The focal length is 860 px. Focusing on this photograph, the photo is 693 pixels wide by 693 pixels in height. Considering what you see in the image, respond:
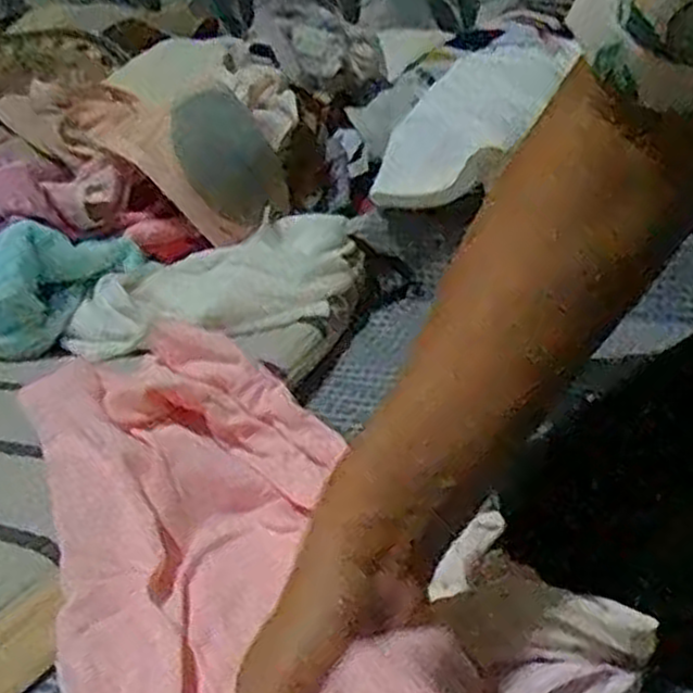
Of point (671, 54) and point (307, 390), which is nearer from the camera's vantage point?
point (671, 54)

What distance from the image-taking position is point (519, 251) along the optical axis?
0.355m

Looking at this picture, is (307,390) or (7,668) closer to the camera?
(7,668)

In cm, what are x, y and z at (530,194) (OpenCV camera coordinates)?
(7.5, -6.1, 35.7)

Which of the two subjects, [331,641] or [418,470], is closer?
[331,641]

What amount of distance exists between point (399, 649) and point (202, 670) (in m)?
0.150

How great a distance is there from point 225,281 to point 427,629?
47.6 centimetres

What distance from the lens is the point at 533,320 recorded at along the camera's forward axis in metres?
0.351

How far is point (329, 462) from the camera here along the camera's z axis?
567 millimetres

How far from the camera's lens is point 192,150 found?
78.1cm

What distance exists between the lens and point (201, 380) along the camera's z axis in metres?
0.584

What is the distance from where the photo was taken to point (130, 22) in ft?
5.343

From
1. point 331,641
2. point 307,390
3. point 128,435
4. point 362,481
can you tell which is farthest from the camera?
point 307,390

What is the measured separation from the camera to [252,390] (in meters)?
0.586

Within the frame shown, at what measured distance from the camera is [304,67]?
36.41 inches

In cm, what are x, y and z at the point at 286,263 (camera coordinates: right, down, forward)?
(-5.3, -7.2, 77.5)

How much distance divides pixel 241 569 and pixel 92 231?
391 mm

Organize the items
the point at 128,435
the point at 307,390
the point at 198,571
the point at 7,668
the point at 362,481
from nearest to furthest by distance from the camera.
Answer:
1. the point at 362,481
2. the point at 7,668
3. the point at 198,571
4. the point at 128,435
5. the point at 307,390

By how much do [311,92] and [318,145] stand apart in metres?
0.064

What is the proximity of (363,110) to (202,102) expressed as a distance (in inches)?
8.76

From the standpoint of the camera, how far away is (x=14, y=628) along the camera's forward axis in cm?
45.1

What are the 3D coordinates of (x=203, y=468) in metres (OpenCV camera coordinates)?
(-0.092, 0.080, 0.556)

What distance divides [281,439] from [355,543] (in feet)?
0.829
